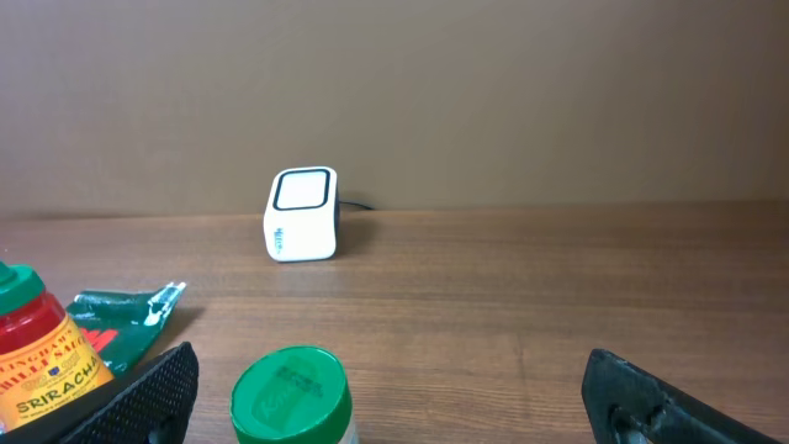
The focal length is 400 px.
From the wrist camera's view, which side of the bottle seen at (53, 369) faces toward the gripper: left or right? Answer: right
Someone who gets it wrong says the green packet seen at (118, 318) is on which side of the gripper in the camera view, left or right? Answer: right
